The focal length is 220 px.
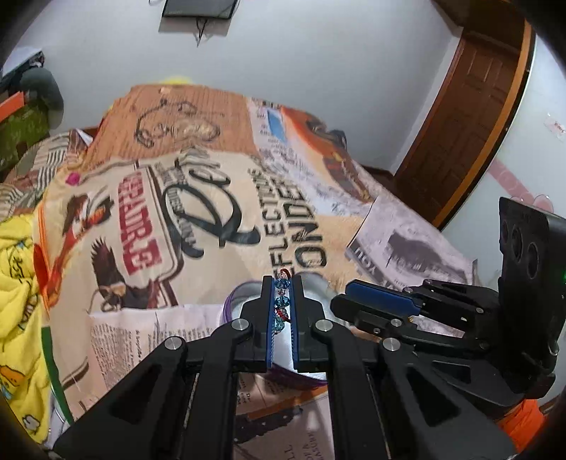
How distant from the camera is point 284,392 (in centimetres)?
13.3

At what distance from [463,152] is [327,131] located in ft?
4.980

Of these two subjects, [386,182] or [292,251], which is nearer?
[292,251]

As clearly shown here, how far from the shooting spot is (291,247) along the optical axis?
0.247m

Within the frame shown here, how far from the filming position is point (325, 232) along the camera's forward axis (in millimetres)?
277

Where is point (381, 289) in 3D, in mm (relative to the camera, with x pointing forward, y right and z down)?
(140, 69, 44)

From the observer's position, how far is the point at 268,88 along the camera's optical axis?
1.217m

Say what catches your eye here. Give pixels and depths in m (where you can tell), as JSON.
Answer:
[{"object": "tin", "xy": [237, 297], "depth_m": 0.158}, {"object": "wooden door", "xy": [460, 117]}, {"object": "beaded bracelet", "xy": [282, 308]}]

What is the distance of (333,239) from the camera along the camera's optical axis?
0.905 ft

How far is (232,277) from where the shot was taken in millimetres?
203

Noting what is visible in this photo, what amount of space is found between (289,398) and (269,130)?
0.627 metres

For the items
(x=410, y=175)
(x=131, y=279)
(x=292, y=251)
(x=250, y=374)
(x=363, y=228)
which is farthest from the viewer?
(x=410, y=175)

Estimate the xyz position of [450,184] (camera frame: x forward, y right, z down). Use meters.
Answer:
(1.456, 1.444, -0.382)

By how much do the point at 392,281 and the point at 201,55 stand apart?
4.661 ft

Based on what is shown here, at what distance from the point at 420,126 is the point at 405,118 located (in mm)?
187

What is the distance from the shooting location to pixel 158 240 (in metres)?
0.188

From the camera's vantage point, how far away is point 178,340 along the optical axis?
0.066m

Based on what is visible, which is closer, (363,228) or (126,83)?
(363,228)
